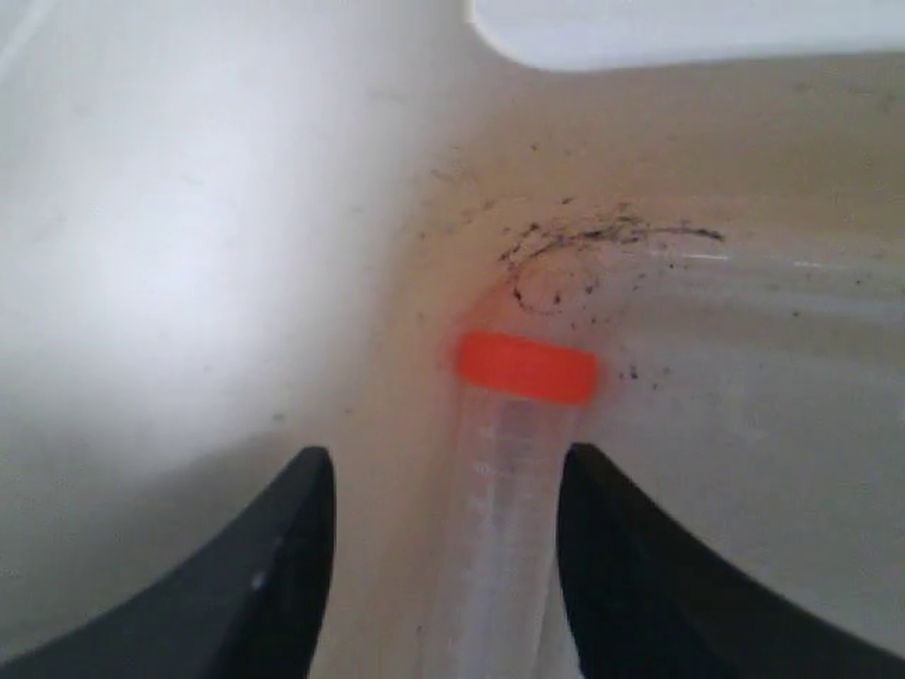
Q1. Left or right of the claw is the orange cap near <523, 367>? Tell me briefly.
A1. Right, as far as I can tell.

